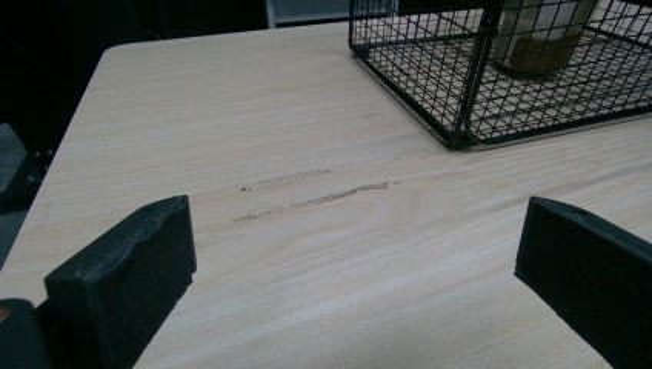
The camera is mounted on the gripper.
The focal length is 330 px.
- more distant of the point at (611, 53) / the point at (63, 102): the point at (63, 102)
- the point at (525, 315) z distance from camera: 14 centimeters
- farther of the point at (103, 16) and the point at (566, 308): the point at (103, 16)
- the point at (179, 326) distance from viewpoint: 14 centimeters
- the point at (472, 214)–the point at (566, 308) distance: 12 centimeters
